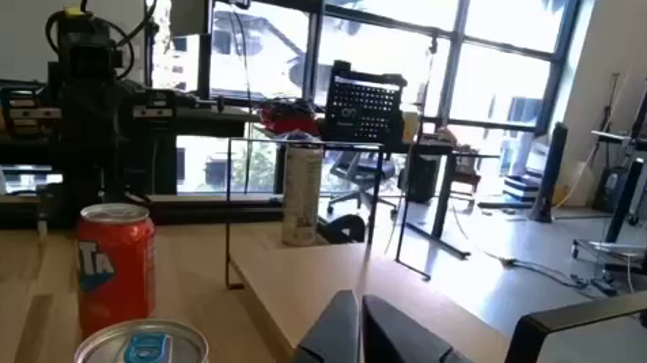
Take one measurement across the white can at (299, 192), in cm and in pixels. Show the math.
Real size ≈ 5.2 cm
Opposite edges: (285, 192), (319, 194)
Apparent size = √((319 - 285)² + (194 - 192)²) = 34 px
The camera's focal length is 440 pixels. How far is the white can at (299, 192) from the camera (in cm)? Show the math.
Depth = focal length · real size / apparent size = 440 · 5.2 / 34 = 67.3 cm
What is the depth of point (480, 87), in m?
4.44
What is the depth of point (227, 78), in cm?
324.9
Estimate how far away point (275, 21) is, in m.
3.36
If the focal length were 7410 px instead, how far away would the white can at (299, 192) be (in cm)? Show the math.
Depth = focal length · real size / apparent size = 7410 · 5.2 / 34 = 1133.3 cm
